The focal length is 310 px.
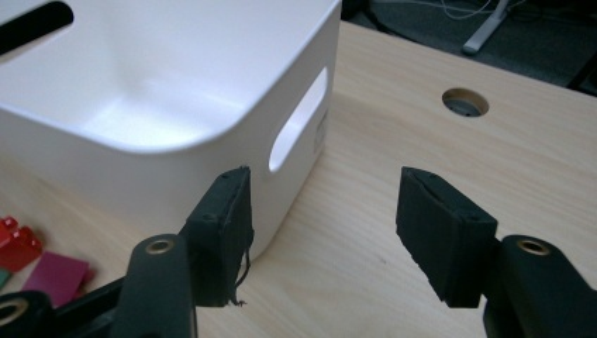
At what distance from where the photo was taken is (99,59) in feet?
0.966

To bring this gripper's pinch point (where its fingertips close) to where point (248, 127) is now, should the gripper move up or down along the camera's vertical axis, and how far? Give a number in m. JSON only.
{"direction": "up", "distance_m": 0.023}

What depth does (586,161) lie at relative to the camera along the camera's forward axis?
11.27 inches

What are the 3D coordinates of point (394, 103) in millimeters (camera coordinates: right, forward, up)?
(108, 340, 72)

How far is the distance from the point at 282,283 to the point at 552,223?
22.5 cm

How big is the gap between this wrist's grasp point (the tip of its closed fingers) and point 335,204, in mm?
153

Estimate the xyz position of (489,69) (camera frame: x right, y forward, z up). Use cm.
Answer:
(23.6, 37.5, 12.2)

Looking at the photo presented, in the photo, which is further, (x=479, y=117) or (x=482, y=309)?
(x=479, y=117)

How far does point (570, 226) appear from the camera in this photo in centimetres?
24.7

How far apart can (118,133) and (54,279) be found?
0.485ft

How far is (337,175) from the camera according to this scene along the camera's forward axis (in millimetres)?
281

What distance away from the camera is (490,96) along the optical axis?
345 millimetres

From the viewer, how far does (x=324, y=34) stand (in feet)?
0.607

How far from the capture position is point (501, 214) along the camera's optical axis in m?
0.254

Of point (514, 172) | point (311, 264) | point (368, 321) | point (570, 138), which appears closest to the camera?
point (368, 321)

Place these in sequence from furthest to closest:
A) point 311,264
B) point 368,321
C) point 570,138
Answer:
point 570,138 → point 311,264 → point 368,321

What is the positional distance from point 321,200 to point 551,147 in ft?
0.772

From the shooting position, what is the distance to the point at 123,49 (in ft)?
0.999

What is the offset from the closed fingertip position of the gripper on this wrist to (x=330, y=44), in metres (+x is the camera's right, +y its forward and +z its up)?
(0.013, 0.091, 0.089)

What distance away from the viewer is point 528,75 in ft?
4.506

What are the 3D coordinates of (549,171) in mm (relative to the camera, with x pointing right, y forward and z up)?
(233, 280, -3)

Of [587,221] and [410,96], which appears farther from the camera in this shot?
[410,96]

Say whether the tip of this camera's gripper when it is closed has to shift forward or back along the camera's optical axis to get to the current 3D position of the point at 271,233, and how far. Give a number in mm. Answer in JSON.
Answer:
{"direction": "forward", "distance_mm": 111}

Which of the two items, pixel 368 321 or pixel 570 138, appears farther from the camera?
pixel 570 138

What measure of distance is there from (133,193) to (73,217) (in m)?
0.151

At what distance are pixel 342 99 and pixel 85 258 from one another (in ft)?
0.934
